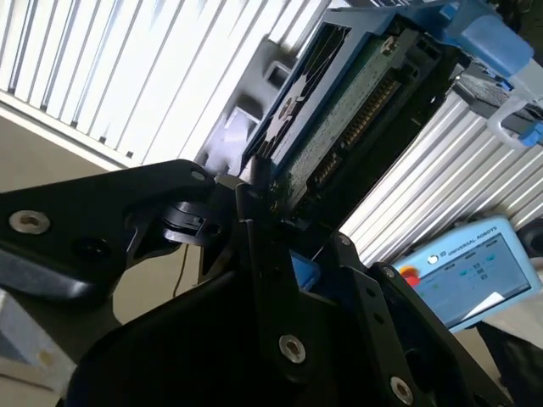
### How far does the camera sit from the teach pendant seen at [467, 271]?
About 22in.

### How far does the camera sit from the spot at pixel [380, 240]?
About 22in.

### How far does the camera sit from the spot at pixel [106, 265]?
About 3in.

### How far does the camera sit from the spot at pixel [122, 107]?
About 18in.

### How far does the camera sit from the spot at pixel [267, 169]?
About 6in.

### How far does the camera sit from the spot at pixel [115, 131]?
About 18in.

